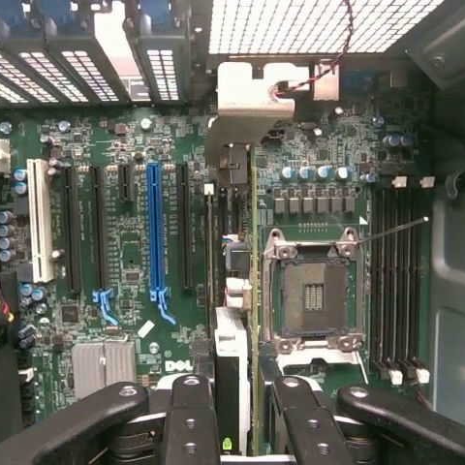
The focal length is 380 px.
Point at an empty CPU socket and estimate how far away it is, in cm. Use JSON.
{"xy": [310, 295], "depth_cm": 28.6}
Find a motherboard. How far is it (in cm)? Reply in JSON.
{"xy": [135, 290], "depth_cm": 28.2}
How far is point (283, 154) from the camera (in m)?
0.280
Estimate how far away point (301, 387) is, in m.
0.110
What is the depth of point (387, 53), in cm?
24.3
